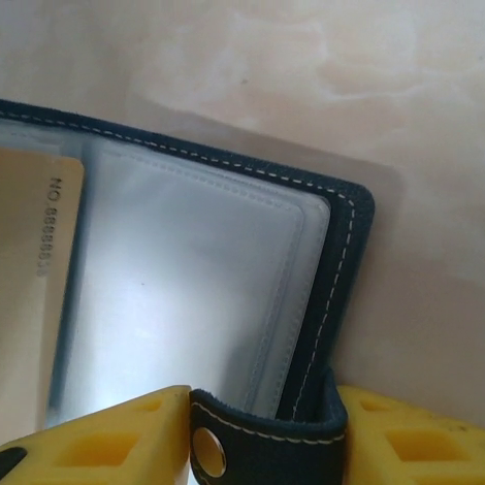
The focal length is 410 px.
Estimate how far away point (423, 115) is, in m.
0.081
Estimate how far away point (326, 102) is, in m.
0.091
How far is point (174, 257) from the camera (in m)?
0.104
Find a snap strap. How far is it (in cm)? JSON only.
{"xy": [269, 439], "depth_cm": 6.9}
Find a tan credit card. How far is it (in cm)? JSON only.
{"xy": [1, 310], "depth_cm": 10.5}
